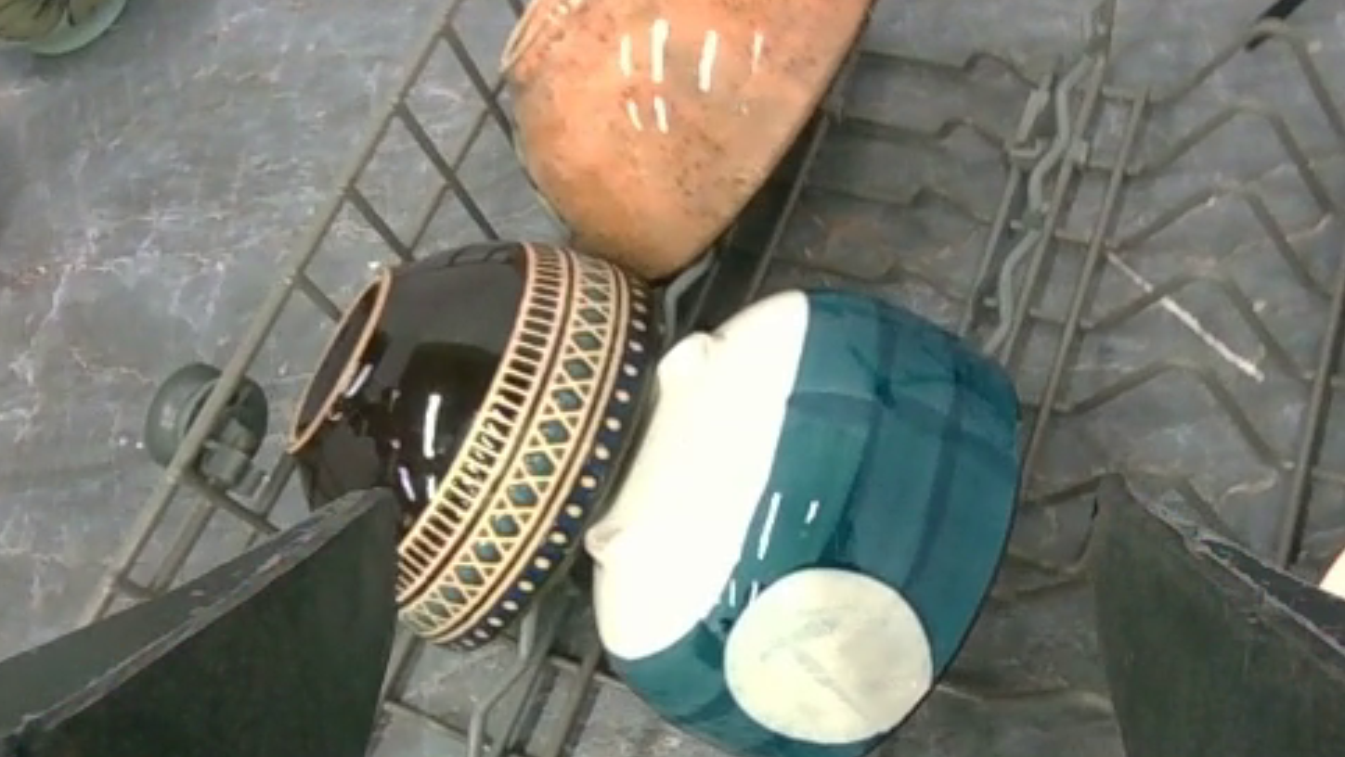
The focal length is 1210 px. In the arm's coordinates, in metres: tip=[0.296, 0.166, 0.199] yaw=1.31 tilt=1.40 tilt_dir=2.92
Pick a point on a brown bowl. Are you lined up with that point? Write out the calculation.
Brown bowl: pixel (694, 43)
Going straight down, the gripper lands at: (861, 714)
Offset right in the picture ≈ -0.029 m
Offset up in the picture ≈ 0.156 m
Picture right, in the arm's axes = (cos(yaw), sin(yaw)) = (cos(1.31), sin(1.31)) = (0.258, 0.966)
Picture up, in the arm's axes = (-sin(yaw), cos(yaw)) = (-0.966, 0.258)
Move = offset right × picture right + offset up × picture up = -0.029 × (0.258, 0.966) + 0.156 × (-0.966, 0.258) = (-0.158, 0.012) m
Target = tip + move = (0.296, 0.166) + (-0.158, 0.012) = (0.138, 0.178) m
Distance to move = √((-0.158)² + 0.012²) = 0.158 m
Lined up (within 0.02 m)? 0.158 ≥ 0.02, so no
